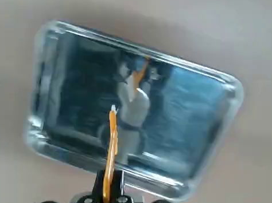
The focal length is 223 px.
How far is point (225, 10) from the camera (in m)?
0.266
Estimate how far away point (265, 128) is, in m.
0.301
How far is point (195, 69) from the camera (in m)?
0.287
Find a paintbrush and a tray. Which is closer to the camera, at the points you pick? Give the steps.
Paintbrush: pixel (111, 147), depth: about 17.0 cm
Tray: pixel (73, 95), depth: about 33.3 cm
Comparison: 17.0 < 33.3
Answer: paintbrush
